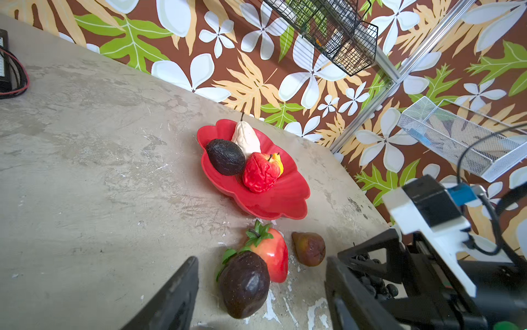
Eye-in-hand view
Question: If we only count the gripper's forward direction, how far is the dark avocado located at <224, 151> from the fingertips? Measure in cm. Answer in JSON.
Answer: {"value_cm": 24.3}

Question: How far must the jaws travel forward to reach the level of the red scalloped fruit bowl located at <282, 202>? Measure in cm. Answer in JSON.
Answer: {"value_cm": 25.2}

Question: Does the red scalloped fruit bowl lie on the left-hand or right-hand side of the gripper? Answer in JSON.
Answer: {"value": "right"}

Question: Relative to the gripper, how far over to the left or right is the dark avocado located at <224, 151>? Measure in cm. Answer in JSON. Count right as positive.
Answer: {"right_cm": -6.4}

